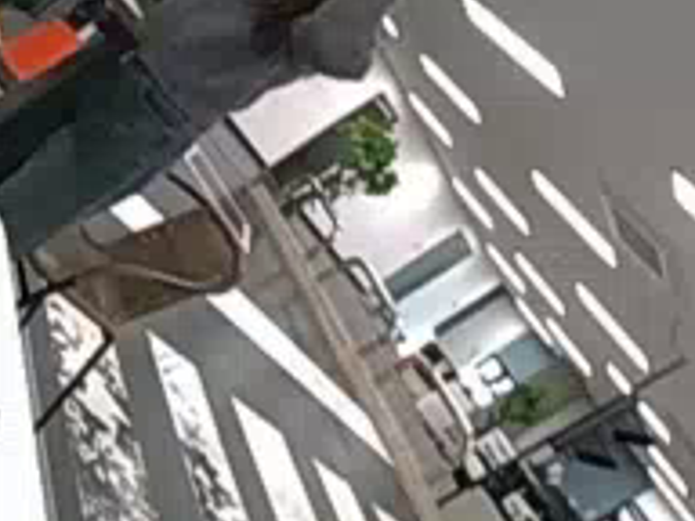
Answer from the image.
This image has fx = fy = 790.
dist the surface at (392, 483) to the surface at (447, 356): 1.39 m
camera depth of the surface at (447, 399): 7.02 m
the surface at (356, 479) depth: 5.11 m
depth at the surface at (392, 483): 6.08 m
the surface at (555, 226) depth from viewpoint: 6.94 m
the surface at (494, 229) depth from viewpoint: 7.07 m
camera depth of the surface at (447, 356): 7.06 m
